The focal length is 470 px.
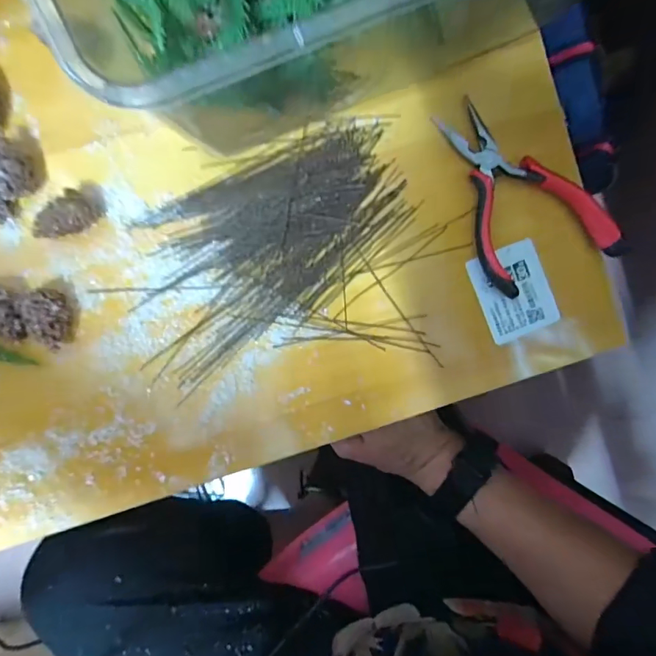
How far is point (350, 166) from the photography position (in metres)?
0.296

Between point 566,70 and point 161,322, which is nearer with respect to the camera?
point 161,322

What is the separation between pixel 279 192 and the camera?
0.290 m

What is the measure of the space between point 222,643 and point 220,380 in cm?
26.1

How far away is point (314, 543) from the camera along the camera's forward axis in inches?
21.20

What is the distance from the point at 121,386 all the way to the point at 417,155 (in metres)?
0.236

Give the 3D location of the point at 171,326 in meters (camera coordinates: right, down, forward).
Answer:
(-0.095, -0.001, 0.295)

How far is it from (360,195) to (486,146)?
8.8cm

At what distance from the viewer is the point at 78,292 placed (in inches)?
11.49

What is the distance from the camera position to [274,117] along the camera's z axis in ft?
0.980

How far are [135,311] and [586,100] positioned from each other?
0.631 meters

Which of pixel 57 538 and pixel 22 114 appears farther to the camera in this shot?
pixel 57 538

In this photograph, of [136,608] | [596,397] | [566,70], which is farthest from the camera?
[596,397]

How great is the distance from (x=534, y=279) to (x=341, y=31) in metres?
0.216

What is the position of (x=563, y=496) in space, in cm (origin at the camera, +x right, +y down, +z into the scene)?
(23.1, 16.5, 45.9)

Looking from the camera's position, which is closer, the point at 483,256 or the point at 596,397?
the point at 483,256

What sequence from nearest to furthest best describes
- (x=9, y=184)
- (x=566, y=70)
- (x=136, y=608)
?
(x=9, y=184)
(x=136, y=608)
(x=566, y=70)

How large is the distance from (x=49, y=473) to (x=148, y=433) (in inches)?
2.33

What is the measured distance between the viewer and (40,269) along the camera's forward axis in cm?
29.3

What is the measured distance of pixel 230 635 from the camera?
42.3cm

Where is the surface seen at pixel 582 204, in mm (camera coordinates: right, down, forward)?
(166, -80, 293)

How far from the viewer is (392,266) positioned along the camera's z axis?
0.998 ft

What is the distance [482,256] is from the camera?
29.7cm
